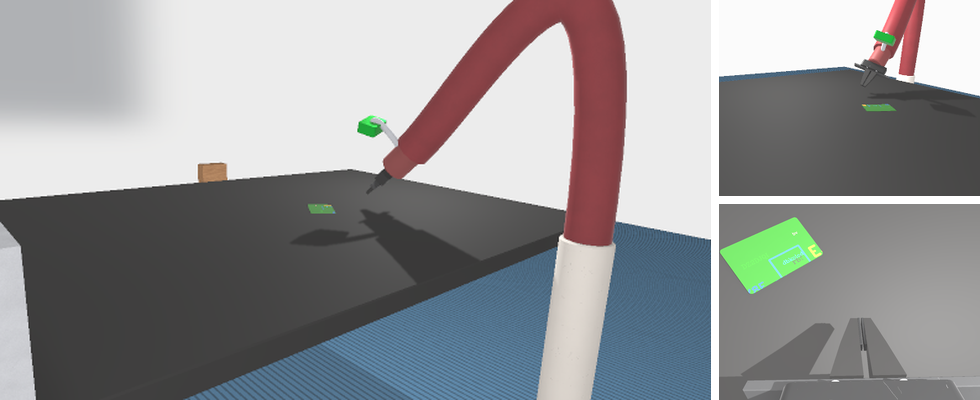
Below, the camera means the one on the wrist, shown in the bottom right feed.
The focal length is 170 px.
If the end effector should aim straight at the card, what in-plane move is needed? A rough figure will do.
left by 89 millimetres, up by 40 millimetres
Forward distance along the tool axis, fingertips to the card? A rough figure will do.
60 millimetres
